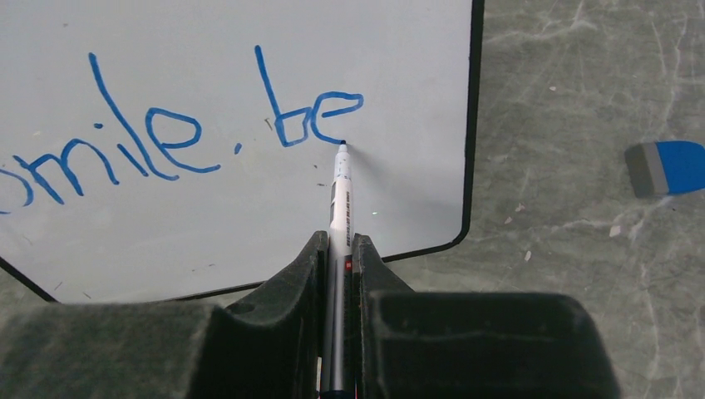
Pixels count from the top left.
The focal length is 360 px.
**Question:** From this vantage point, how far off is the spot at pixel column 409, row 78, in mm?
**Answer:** 175 mm, roughly.

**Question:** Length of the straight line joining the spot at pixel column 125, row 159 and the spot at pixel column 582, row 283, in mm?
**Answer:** Estimated: 326 mm.

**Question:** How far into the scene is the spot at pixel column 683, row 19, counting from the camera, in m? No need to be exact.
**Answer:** 0.34 m.

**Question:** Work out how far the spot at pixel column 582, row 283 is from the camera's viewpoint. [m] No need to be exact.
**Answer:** Looks like 0.28 m.

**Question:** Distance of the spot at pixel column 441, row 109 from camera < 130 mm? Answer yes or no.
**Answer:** no

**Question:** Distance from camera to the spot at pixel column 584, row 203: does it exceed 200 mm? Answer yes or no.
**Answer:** yes

